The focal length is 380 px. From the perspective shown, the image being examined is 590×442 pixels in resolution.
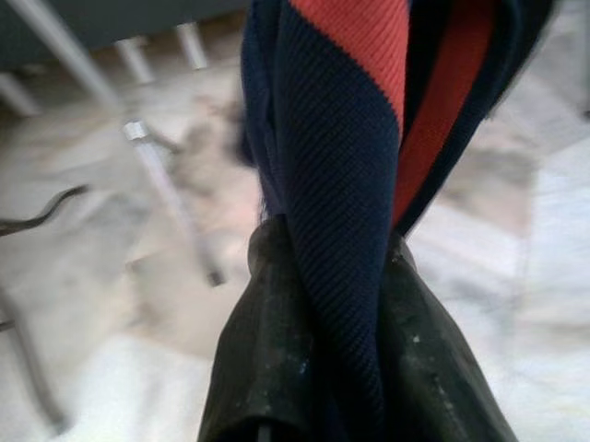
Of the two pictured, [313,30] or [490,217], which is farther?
[490,217]

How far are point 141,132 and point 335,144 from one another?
29.38 inches

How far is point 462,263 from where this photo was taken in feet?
2.767

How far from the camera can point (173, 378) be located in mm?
775

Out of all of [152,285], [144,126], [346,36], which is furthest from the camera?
[152,285]

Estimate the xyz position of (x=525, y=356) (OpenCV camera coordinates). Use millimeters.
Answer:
(461, 275, 749)

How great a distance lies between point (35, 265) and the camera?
0.928 m

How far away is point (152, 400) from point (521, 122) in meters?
1.147

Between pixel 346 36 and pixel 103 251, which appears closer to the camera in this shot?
pixel 346 36

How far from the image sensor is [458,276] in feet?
2.726

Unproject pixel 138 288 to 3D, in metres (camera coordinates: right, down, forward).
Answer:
(-0.376, 0.159, 0.875)

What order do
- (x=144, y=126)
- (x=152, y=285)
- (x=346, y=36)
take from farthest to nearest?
1. (x=152, y=285)
2. (x=144, y=126)
3. (x=346, y=36)

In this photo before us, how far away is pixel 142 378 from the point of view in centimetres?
78.1

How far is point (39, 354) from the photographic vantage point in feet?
2.693

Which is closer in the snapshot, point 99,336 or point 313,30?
point 313,30

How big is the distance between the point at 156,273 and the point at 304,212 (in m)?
0.906

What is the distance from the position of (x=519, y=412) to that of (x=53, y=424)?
0.898 meters

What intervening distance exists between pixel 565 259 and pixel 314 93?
98.8 cm

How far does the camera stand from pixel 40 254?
94.5cm

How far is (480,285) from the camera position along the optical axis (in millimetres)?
819

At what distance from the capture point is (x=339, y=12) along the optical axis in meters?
0.053

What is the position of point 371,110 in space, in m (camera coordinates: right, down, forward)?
(0.011, -0.017, 0.056)

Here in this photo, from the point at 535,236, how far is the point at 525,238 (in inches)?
0.98
